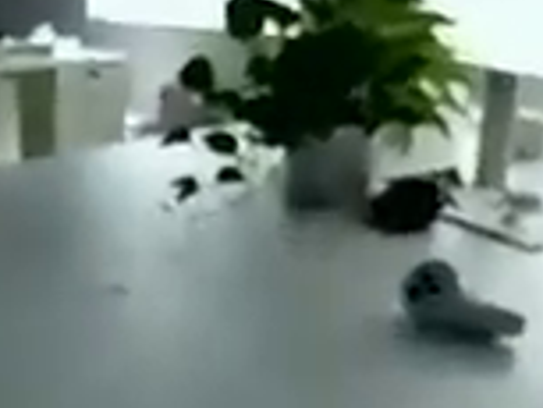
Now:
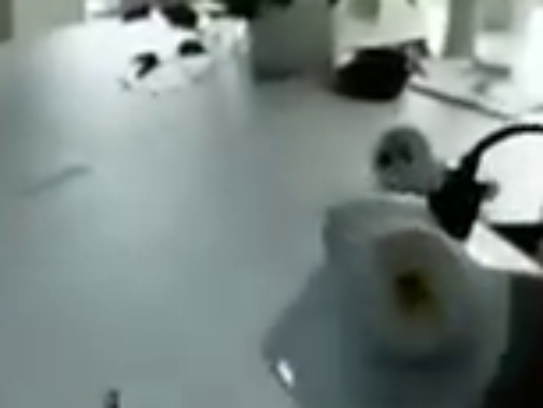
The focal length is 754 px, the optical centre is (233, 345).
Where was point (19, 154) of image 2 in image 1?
[57, 266]
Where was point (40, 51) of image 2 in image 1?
[81, 165]
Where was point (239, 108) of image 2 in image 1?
[274, 236]
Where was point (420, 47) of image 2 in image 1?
[452, 177]
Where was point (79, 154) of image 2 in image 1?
[117, 272]
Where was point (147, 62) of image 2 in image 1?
[186, 186]
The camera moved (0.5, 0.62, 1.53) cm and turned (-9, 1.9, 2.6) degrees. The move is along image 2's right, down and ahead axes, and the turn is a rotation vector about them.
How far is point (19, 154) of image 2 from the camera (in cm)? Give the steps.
Same point in image 1: (57, 266)
Lens distortion: too large to triangulate
Depth: about 79.2 cm
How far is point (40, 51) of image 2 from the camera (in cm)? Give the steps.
Same point in image 1: (81, 165)
Lens distortion: too large to triangulate
Depth: about 121.5 cm
